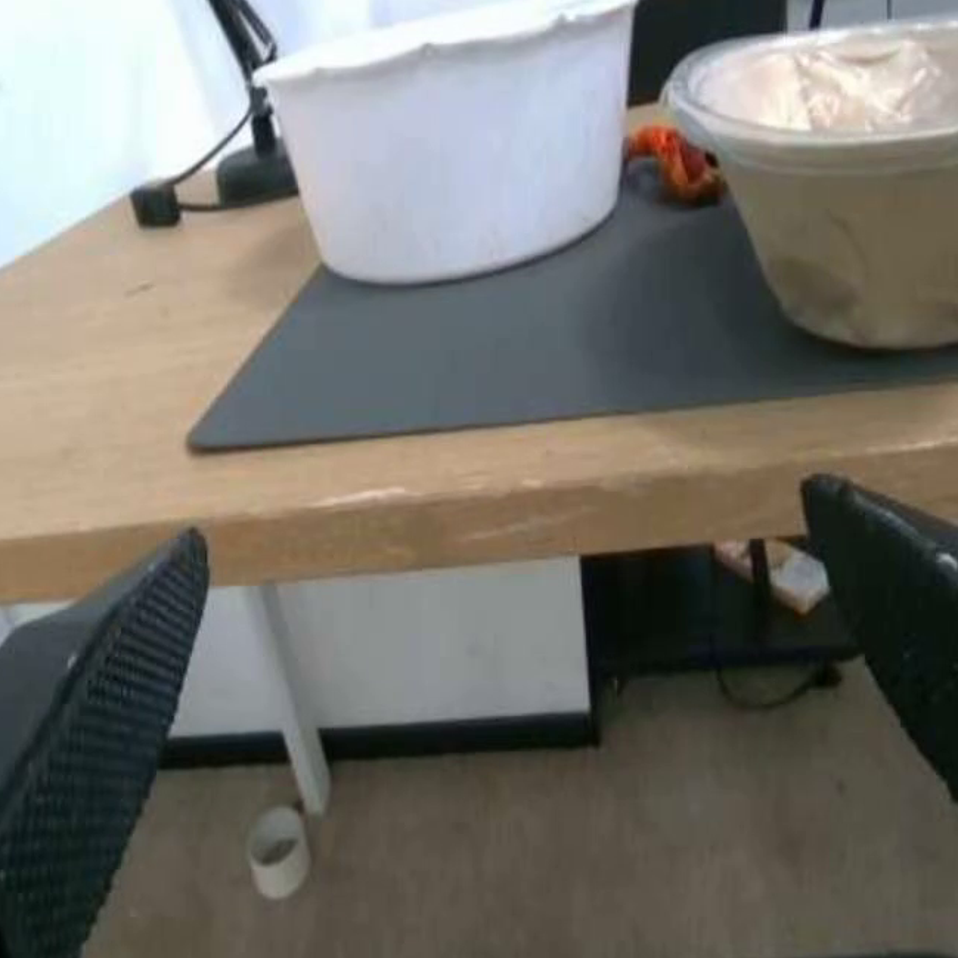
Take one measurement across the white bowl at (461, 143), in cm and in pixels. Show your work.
Actual size ≈ 17.7 cm
Opposite edges: (297, 177), (623, 111)
Apparent size = √((623 − 297)² + (177 − 111)²) = 333 px
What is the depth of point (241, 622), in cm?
112.7
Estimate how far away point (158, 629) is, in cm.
10.1
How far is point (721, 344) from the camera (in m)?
0.269
